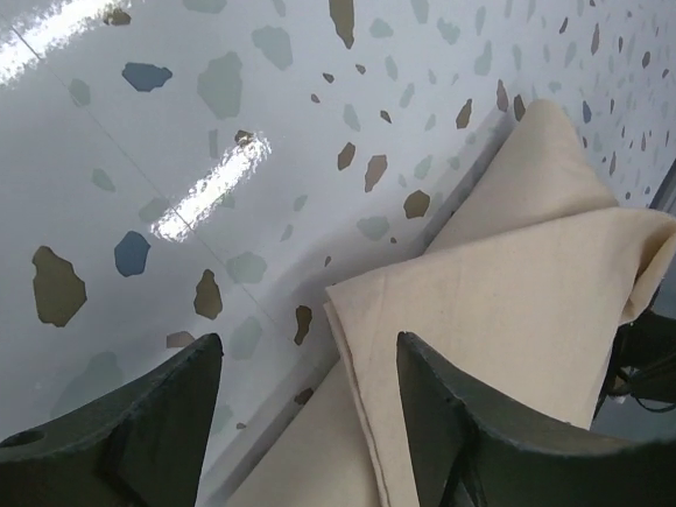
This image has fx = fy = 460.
The depth at point (594, 337) is 26.6 cm.
Point (272, 143) sits 18.6 cm from the camera.
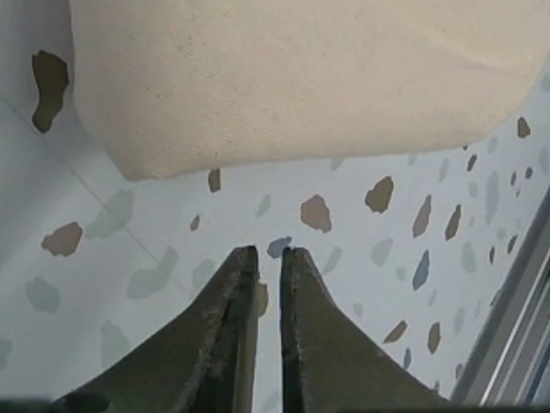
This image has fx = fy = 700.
The depth at point (470, 166) is 34.0 cm.
Point (241, 371) sits 8.6 cm from the camera.
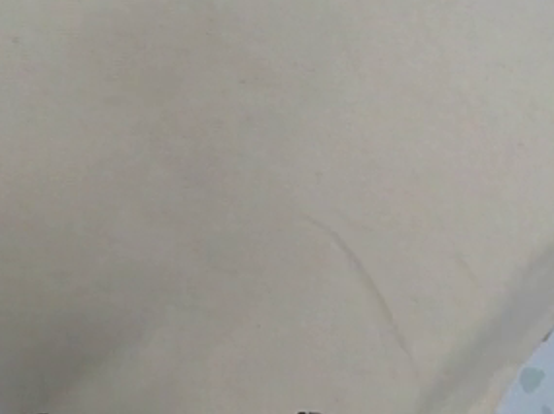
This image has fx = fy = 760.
The depth at point (483, 113) is 24.7 cm.
Point (230, 333) sits 21.3 cm from the camera.
